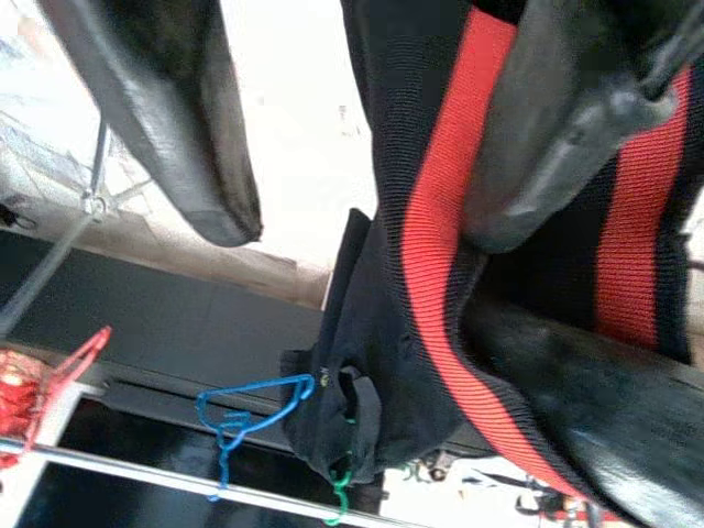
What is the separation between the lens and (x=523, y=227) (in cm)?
8.3

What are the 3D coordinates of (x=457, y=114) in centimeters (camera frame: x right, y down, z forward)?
(2.1, -3.1, 8.6)

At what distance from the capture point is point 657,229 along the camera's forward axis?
8.6 centimetres

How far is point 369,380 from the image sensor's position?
0.75 meters

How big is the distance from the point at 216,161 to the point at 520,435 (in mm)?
72

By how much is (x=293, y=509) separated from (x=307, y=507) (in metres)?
0.02

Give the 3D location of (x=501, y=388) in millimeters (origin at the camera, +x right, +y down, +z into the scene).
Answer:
(29, 23, 84)

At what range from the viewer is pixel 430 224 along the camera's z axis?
89 mm

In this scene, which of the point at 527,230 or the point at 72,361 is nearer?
the point at 527,230

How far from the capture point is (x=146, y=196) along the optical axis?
1391 mm

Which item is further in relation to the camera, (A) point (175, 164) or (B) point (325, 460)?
(B) point (325, 460)

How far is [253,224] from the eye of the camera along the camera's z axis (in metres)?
0.10

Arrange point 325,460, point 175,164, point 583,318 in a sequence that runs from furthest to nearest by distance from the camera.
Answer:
point 325,460 → point 583,318 → point 175,164

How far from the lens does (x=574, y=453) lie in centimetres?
7.3

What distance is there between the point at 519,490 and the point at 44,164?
5.761ft

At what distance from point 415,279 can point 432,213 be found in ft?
0.05

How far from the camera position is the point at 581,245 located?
93mm

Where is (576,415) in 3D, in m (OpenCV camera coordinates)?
(0.039, 0.026, 0.076)

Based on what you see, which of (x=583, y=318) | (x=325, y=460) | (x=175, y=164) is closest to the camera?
(x=175, y=164)

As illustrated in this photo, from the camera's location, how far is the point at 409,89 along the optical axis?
95 millimetres

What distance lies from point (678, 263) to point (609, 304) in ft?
0.05

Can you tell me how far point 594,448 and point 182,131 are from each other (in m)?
0.08
